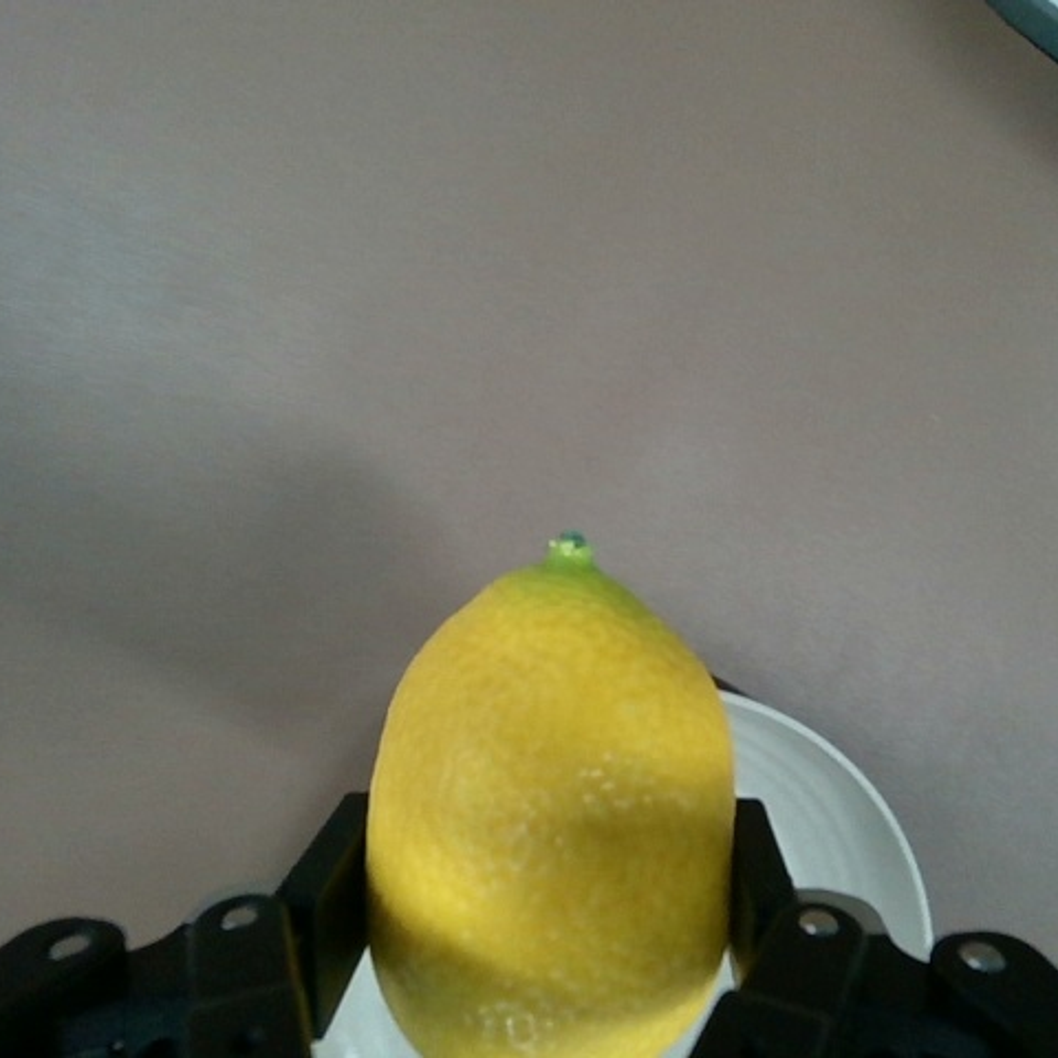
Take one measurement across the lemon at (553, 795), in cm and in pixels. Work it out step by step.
Actual size ≈ 5.6 cm
Opposite edges: (371, 795), (732, 795)
Size in the image = 732 − 371 = 361 px
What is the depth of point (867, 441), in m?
0.288
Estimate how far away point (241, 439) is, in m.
0.253
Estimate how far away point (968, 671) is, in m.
0.299
